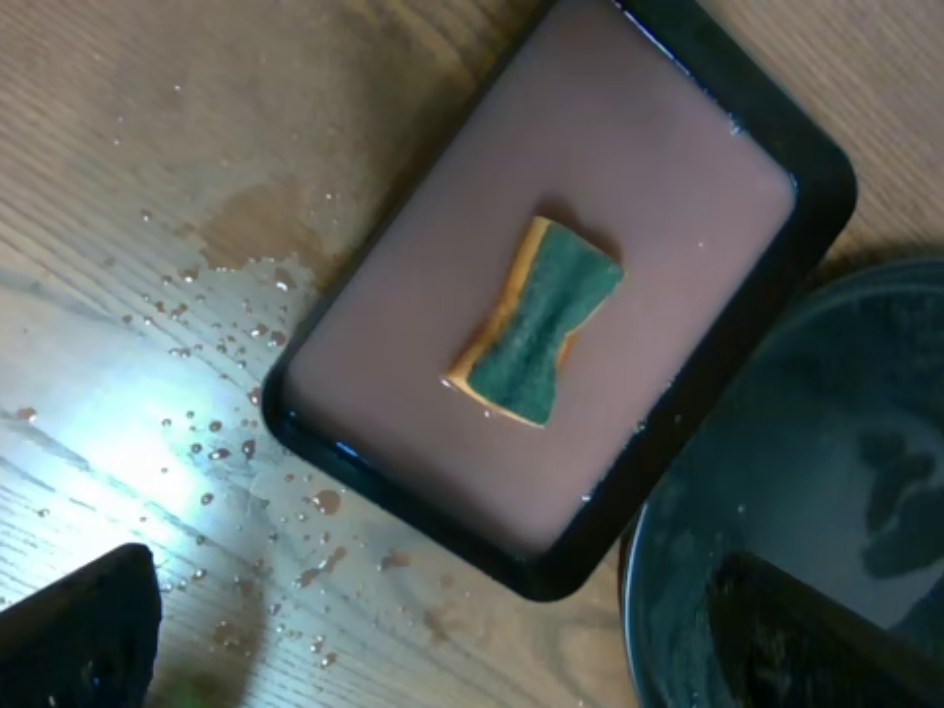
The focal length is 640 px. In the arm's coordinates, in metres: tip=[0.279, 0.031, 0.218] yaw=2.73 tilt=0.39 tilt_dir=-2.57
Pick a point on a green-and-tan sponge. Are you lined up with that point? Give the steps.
Green-and-tan sponge: at (563, 276)
Spot straight below the gripper: (331, 361)
Offset right in the image: about 0.109 m
Offset up in the image: about 0.043 m
Image right, in the arm's axes = (cos(yaw), sin(yaw)) = (cos(2.73), sin(2.73)) = (-0.916, 0.400)
Image up, in the arm's axes = (-sin(yaw), cos(yaw)) = (-0.400, -0.916)
Move = offset right * image right + offset up * image up = 0.109 * (-0.916, 0.400) + 0.043 * (-0.400, -0.916) = (-0.117, 0.004) m
Target = tip + move = (0.279, 0.031) + (-0.117, 0.004) = (0.162, 0.035) m
Length of the move = sqrt((-0.117)^2 + 0.004^2) = 0.117 m
Lined up (within 0.02 m)? 0.117 >= 0.02, so no
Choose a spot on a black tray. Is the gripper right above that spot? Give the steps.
Black tray: at (545, 577)
Spot straight below the gripper: (331, 361)
Offset right in the image: about 0.115 m
Offset up in the image: about -0.122 m
Image right, in the arm's axes = (cos(yaw), sin(yaw)) = (cos(2.73), sin(2.73)) = (-0.916, 0.400)
Image up, in the arm's axes = (-sin(yaw), cos(yaw)) = (-0.400, -0.916)
Move = offset right * image right + offset up * image up = 0.115 * (-0.916, 0.400) + (-0.122) * (-0.400, -0.916) = (-0.057, 0.158) m
Target = tip + move = (0.279, 0.031) + (-0.057, 0.158) = (0.222, 0.189) m
Length of the move = sqrt((-0.057)^2 + 0.158^2) = 0.168 m
Lined up (within 0.02 m)? 0.168 >= 0.02, so no
